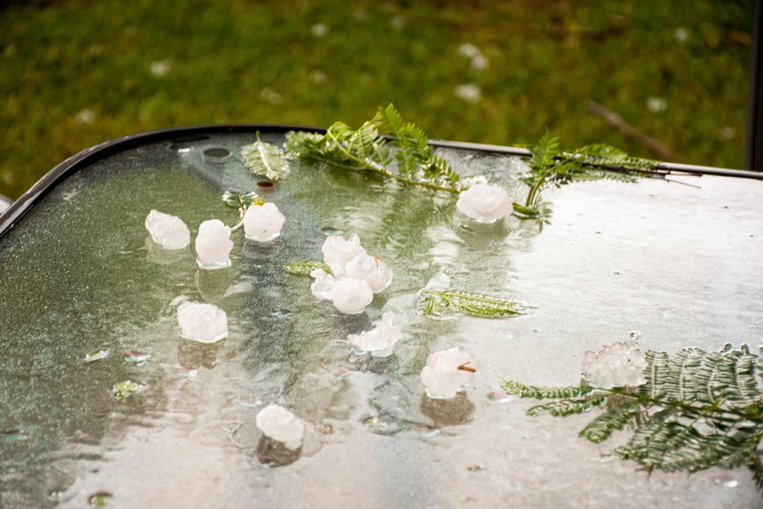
Say the depth of the ice chunk located at (615, 365). Reply in plain English. The ice chunk located at (615, 365) sits 0.867 m from the camera.
Does the camera see the green fern leaf located at (468, 304) at a greater distance than the spot at (144, 185)? Yes or no? No
Give the depth of the spot at (314, 186) relative to the camera. Reply in plain English. The spot at (314, 186) has a depth from the camera of 1.137 m.
Estimate the camera's range to the fern frond located at (379, 152). Reply in plain English. The fern frond located at (379, 152) has a depth from the camera of 1.161 m.
Distance of the spot at (687, 224) from the lens? Reply in plain English. The estimated depth of the spot at (687, 224) from the camera is 1.085 m.
Find the distance between the spot at (683, 260) and the camera. Reply in plain English. The range from the camera to the spot at (683, 260) is 1.033 m.
how far is the ice chunk located at (615, 365) from the fern frond located at (379, 152) in real life
Reply in plain English. Measured in 3D, the distance from the fern frond located at (379, 152) to the ice chunk located at (615, 365) is 0.372 m.
If you measured straight from the green fern leaf located at (468, 304) to the spot at (144, 185) with a ruler, what would you get? Reply in plain English. The real-world distance between the green fern leaf located at (468, 304) and the spot at (144, 185) is approximately 0.334 m.
